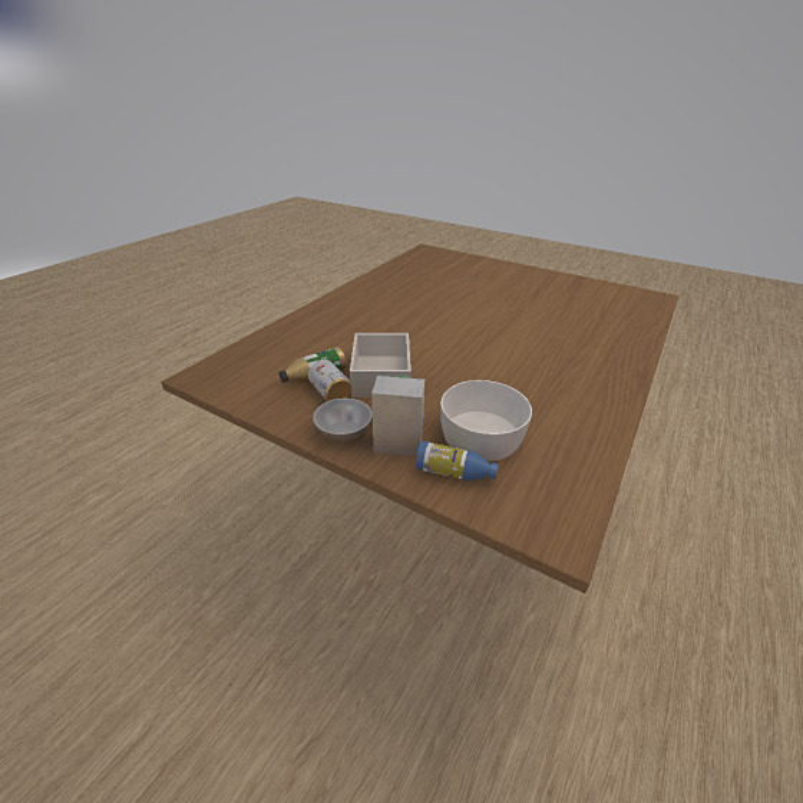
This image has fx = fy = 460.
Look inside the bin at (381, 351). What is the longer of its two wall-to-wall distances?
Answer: ~7.3 inches.
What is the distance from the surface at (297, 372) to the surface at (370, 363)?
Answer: ~8.4 inches.
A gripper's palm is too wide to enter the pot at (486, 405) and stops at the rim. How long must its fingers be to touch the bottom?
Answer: ~3.2 inches.
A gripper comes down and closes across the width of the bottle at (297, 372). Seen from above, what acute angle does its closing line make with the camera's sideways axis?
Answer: ~55 deg.
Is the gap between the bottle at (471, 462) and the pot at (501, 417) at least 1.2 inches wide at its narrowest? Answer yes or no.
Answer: No.
